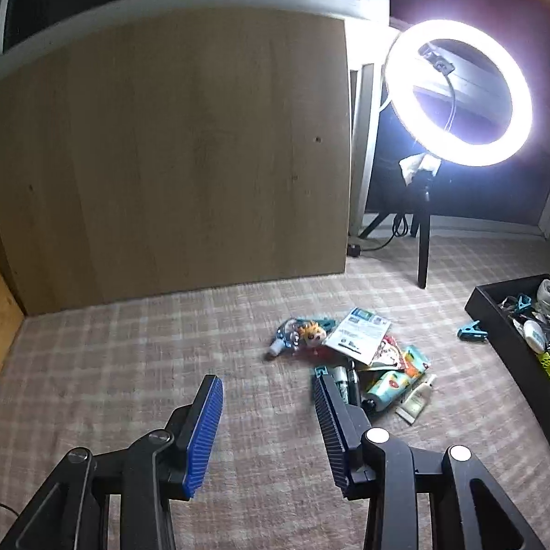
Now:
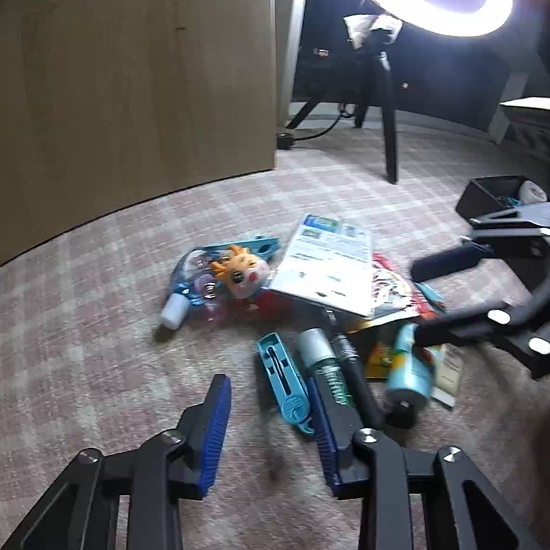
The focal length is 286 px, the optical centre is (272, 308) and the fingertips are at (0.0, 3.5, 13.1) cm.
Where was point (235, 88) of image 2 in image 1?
[324, 221]
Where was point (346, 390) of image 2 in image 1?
[349, 396]
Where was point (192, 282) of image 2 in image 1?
[288, 335]
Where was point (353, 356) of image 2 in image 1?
[356, 381]
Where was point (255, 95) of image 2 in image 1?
[336, 226]
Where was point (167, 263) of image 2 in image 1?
[274, 323]
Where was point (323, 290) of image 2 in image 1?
[351, 349]
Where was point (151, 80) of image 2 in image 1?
[275, 210]
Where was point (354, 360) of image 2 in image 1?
[356, 383]
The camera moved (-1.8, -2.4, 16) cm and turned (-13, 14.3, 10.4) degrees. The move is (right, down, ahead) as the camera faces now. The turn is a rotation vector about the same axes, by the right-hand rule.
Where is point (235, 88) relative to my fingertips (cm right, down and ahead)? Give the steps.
In image 1: (324, 221)
Lens distortion: too large to triangulate
Estimated depth ≈ 18.2 cm
Right of the camera ≈ -3.0 cm
Down from the camera ≈ -18.0 cm
Offset = (right, down, depth) − fingertips = (-3.0, -18.0, 18.2) − (0.0, 3.5, 13.1) = (-3.0, -21.5, 5.1) cm
Between the fingers? no
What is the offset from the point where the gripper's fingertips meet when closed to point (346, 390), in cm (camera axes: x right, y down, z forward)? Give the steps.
In image 1: (349, 396)
Lens distortion: small
With the camera's turn undone = (349, 396) rotated by (13, -14.3, -10.4) degrees = (282, 319)
Shift in y = 319 − 390 = -71 px
Pixels from centre = 319 − 308 = 11 px
Depth = (focal length × move down − pixels from centre × move ahead) / shift = (286 × (-2.4) − 11 × 16) / (-71) = (-686.4 − 176) / (-71) = -862.4 / (-71) = 12.1 cm
Right of the camera ≈ 3.3 cm
Down from the camera ≈ 3.7 cm
Offset = (right, down, depth) − fingertips = (3.3, 3.7, 12.1) − (0.0, 3.5, 13.1) = (3.3, 0.2, -1.0) cm
Between the fingers? maybe
